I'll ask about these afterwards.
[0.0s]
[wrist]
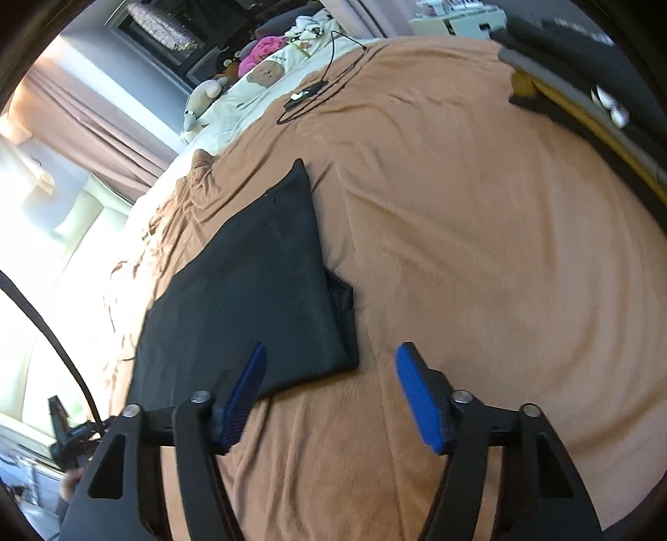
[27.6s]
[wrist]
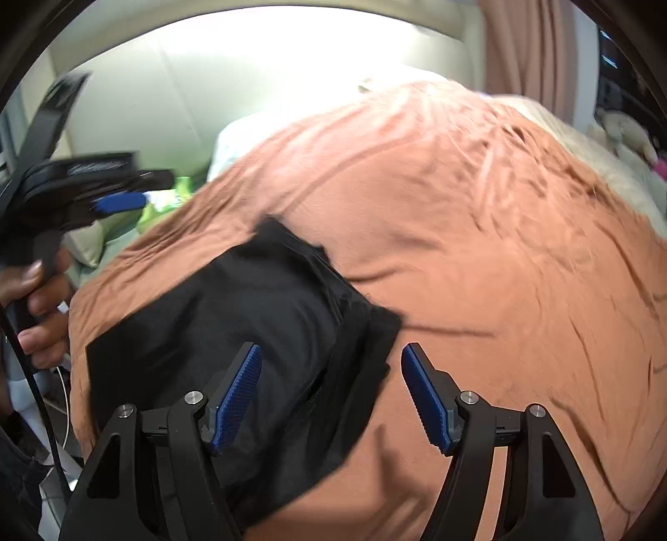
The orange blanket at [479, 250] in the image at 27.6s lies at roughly 27 centimetres from the camera.
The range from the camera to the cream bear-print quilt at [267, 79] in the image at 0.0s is 114 centimetres.
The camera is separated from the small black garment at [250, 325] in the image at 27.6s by 20 centimetres.
